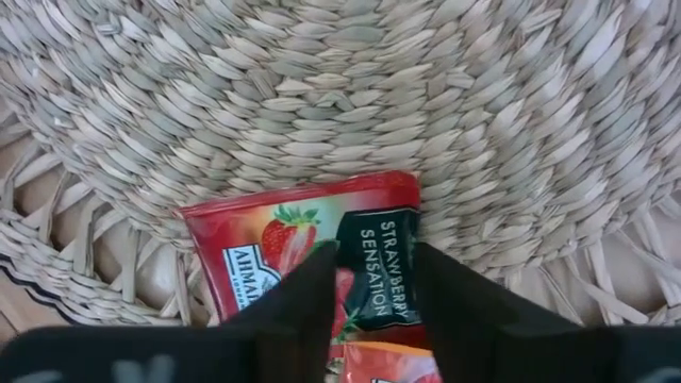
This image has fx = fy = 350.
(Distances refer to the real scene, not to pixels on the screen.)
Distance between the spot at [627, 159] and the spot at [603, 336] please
79 millimetres

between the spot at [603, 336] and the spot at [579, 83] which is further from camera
the spot at [579, 83]

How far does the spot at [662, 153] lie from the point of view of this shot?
93 millimetres

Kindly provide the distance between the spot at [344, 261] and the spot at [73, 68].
102 millimetres

